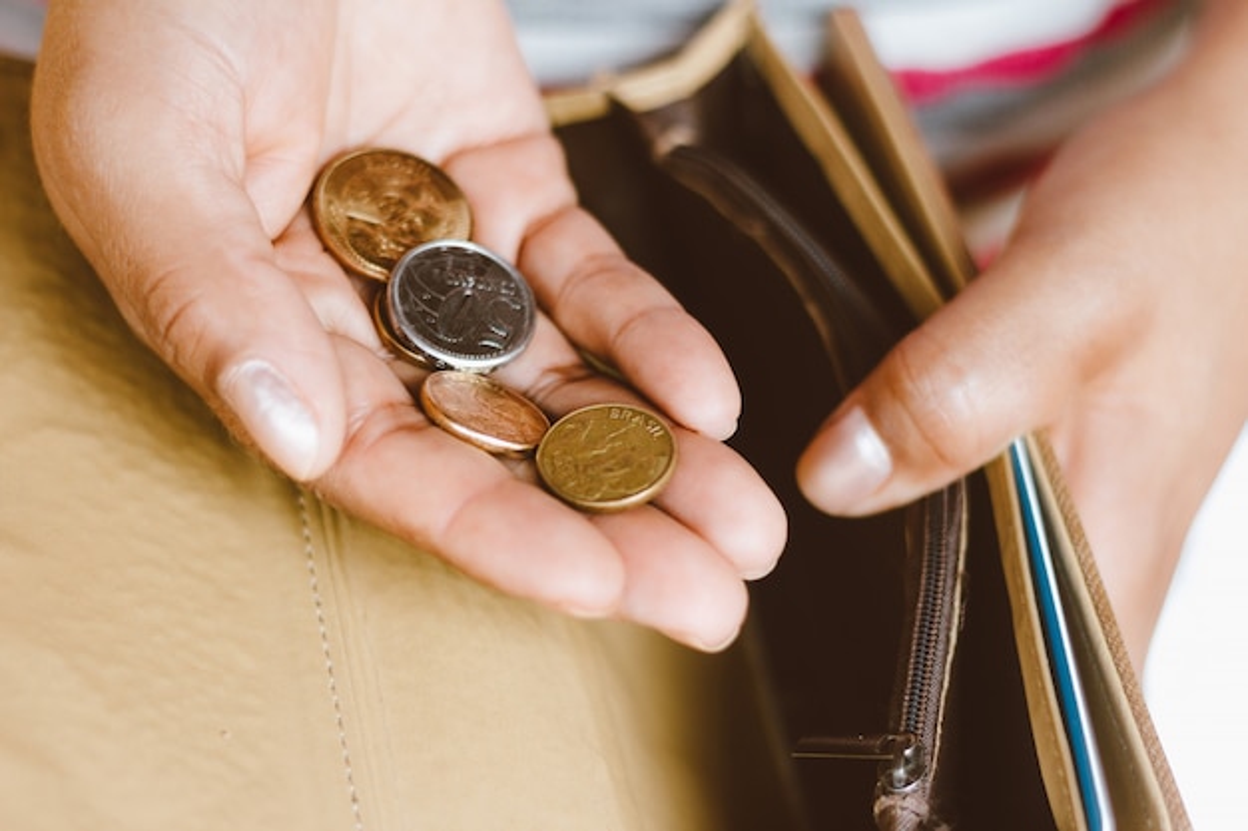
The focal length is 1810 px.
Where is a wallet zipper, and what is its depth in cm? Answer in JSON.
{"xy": [934, 513], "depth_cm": 25.9}
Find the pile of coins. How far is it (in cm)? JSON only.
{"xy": [475, 329], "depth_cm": 27.6}
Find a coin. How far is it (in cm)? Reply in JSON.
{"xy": [385, 208], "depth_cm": 29.2}
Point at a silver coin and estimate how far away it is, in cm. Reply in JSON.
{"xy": [459, 305], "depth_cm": 27.6}
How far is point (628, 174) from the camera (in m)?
0.333
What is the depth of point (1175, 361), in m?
0.315
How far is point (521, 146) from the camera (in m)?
0.316
